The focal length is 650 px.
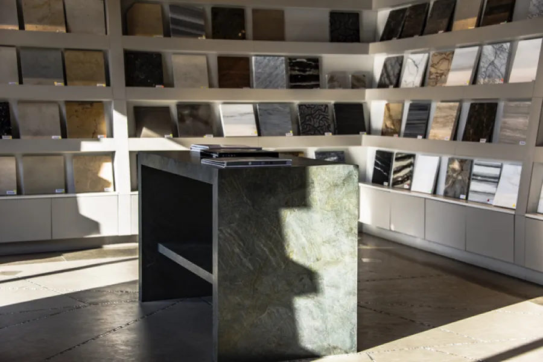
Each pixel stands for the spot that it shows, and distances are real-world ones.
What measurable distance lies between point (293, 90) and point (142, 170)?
2.90m

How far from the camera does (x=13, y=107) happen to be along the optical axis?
642cm

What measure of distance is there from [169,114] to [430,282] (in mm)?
3179

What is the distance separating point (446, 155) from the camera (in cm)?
625

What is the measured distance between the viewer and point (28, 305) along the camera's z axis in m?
4.52

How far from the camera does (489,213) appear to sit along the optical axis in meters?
5.59

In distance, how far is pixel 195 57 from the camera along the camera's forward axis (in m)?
6.83

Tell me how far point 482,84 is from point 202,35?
2862mm

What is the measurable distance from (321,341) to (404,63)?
426 cm

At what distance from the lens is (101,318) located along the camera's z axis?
13.9 ft

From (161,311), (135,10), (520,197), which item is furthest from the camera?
(135,10)

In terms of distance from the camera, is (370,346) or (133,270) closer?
(370,346)

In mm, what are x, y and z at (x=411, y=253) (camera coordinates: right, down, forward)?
(1361, 708, 6375)

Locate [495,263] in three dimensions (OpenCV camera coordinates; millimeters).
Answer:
(1943, 714, 5672)

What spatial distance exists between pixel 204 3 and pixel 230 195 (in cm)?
412

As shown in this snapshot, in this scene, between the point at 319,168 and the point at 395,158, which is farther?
the point at 395,158

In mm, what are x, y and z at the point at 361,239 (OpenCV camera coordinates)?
(978, 636, 7145)

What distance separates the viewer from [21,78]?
6410mm

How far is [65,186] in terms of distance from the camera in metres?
6.61

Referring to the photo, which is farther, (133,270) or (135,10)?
(135,10)

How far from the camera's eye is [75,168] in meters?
6.57

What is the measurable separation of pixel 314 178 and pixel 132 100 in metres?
3.64

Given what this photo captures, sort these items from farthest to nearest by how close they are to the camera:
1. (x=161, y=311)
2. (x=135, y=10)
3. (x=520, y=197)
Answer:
(x=135, y=10), (x=520, y=197), (x=161, y=311)
